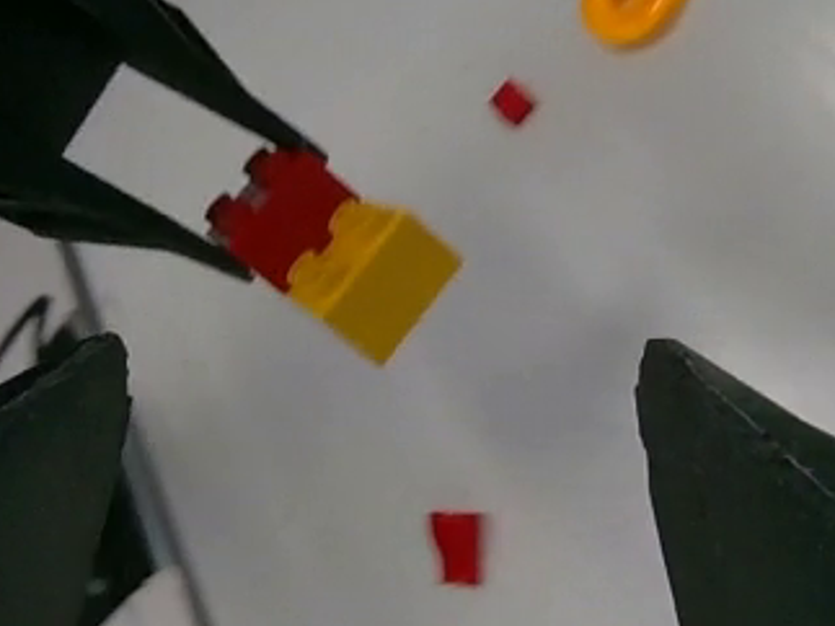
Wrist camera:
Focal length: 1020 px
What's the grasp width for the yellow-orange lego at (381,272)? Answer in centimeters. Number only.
2.8
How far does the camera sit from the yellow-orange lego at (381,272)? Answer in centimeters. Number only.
23.0
